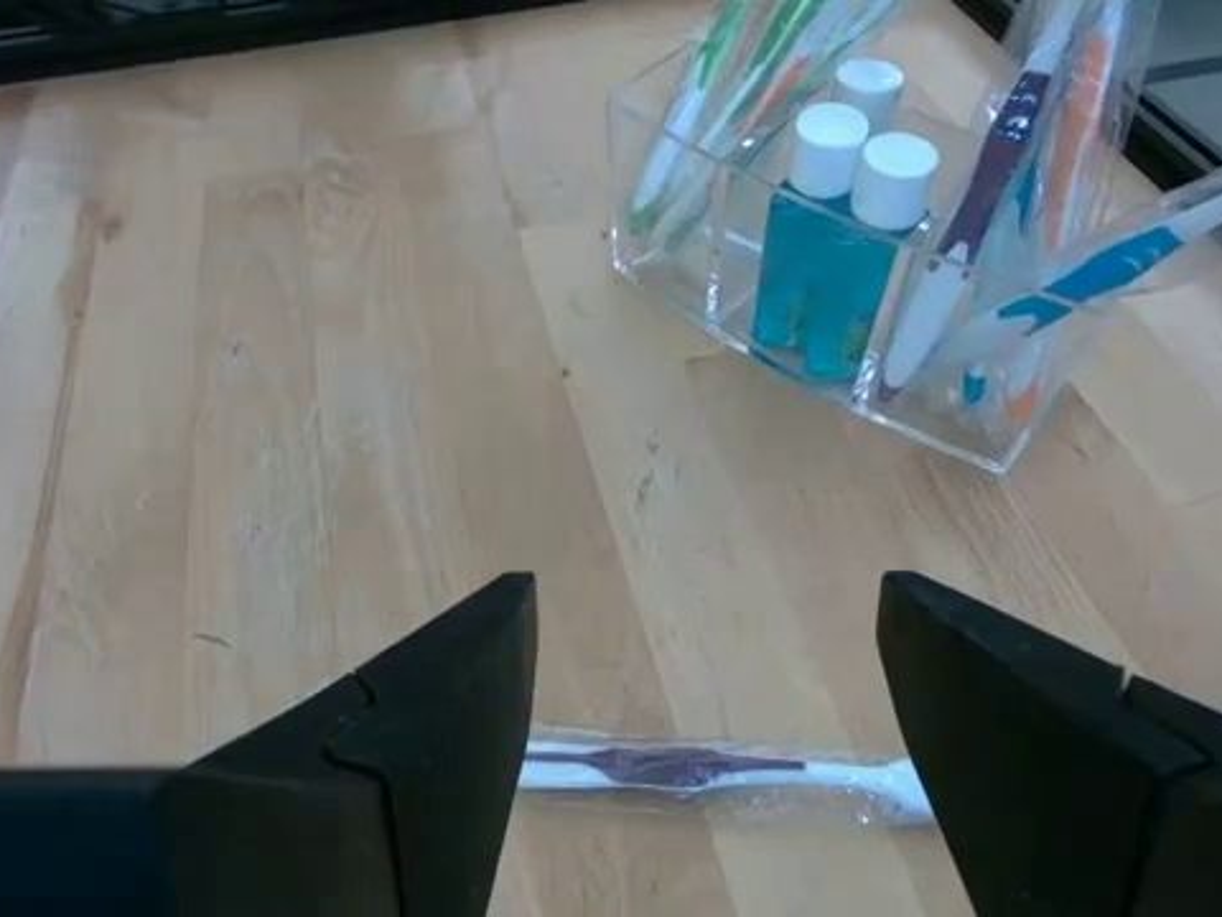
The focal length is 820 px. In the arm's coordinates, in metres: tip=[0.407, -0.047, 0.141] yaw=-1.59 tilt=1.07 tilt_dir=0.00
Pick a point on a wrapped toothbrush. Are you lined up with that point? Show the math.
Wrapped toothbrush: pixel (698, 762)
Where the gripper would land, going straight down: (688, 873)
Gap right in the image ~ 0.004 m
Gap up in the image ~ 0.024 m
Image right, in the arm's axes = (cos(yaw), sin(yaw)) = (cos(-1.59), sin(-1.59)) = (-0.019, -1.000)
Image up, in the arm's axes = (-sin(yaw), cos(yaw)) = (1.000, -0.019)
Move = gap right * image right + gap up * image up = 0.004 * (-0.019, -1.000) + 0.024 * (1.000, -0.019) = (0.024, -0.004) m
New position = tip + move = (0.407, -0.047) + (0.024, -0.004) = (0.431, -0.051) m
Length of the move = sqrt(0.024**2 + (-0.004)**2) = 0.024 m
Lined up (within 0.02 m)? 0.024 >= 0.02, so no
